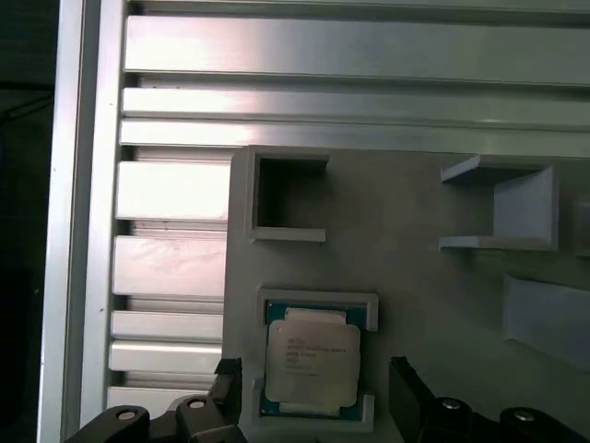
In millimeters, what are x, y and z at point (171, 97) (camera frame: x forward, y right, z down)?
(197, -66, -69)

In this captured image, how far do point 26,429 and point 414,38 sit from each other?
134.1cm

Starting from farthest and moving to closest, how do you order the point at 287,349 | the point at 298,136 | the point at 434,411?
1. the point at 298,136
2. the point at 287,349
3. the point at 434,411

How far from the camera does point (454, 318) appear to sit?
18.3 cm

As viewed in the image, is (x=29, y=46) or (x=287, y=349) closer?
(x=287, y=349)

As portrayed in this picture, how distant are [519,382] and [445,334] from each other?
0.045 meters

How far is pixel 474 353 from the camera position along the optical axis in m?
0.183

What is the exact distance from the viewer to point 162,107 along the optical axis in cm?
19.7

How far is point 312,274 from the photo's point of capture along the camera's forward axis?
0.185 meters

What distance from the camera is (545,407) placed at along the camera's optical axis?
0.598 ft

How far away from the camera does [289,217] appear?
0.610 ft

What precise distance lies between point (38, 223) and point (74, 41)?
3.477 ft

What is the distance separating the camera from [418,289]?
0.184m

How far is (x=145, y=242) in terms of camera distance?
0.194 meters

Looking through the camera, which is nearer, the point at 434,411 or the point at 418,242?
the point at 434,411

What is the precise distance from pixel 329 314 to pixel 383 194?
0.217 ft

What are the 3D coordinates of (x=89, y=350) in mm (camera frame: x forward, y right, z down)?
(192, -108, 66)
